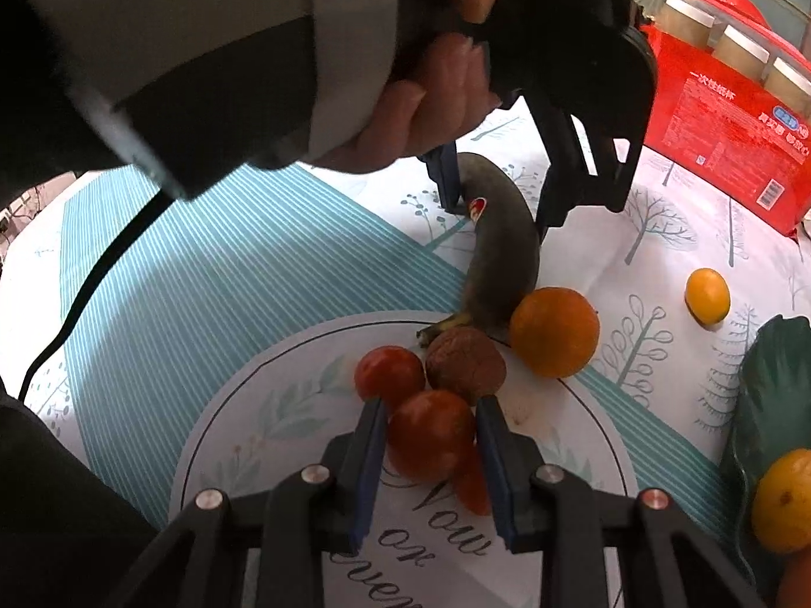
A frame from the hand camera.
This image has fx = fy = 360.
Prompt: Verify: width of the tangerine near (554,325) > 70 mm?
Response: Nope.

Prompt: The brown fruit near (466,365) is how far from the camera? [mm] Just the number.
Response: 129

